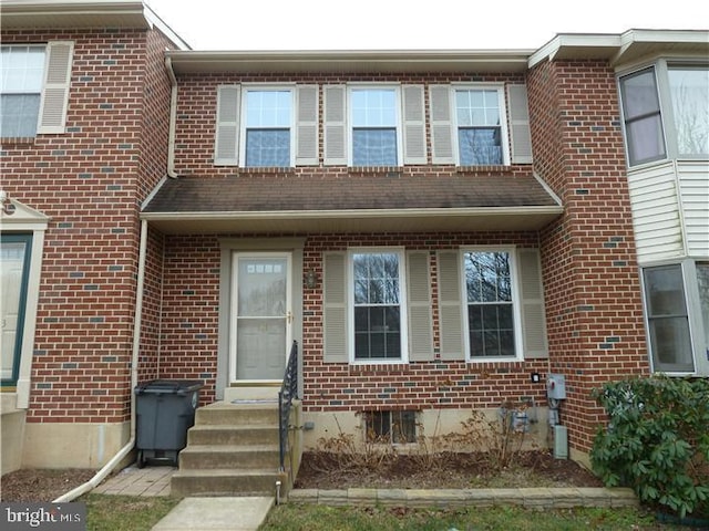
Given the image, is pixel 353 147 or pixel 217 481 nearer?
pixel 217 481

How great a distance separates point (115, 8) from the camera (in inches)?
240

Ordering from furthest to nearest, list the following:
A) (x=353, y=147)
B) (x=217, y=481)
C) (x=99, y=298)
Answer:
(x=353, y=147), (x=99, y=298), (x=217, y=481)

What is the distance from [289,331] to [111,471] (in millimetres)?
2666

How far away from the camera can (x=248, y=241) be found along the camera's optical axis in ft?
21.9

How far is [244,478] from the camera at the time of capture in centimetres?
475

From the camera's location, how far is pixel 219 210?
6.11 m

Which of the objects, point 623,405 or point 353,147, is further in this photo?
point 353,147

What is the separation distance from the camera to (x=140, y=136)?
20.0ft

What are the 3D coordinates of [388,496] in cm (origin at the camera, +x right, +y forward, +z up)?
(33, 456, -227)

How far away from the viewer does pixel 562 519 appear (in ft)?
14.3

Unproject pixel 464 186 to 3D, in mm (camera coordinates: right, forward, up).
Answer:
(1610, 6762, 1157)

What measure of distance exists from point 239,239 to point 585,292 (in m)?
4.67

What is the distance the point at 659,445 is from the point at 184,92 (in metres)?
7.73

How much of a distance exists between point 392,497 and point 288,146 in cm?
516

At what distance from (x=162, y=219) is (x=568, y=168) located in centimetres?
536

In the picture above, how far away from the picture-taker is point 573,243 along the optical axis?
589 cm

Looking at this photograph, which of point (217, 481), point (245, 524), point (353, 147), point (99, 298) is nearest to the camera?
point (245, 524)

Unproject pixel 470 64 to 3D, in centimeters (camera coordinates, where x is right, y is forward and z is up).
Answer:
(180, 720, 313)

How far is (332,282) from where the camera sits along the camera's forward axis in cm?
665

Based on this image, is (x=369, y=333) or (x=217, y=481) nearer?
(x=217, y=481)

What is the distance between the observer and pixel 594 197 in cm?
600

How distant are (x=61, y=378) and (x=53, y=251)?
158 centimetres
